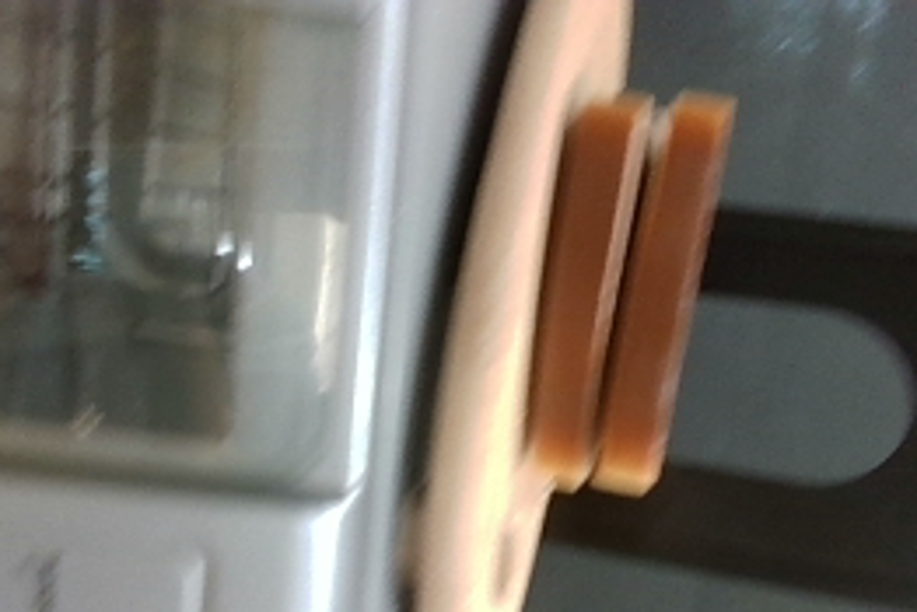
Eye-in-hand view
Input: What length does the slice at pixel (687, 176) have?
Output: 83 mm.
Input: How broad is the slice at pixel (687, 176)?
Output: 15 mm.
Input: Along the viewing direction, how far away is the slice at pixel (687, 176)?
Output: 216 mm.
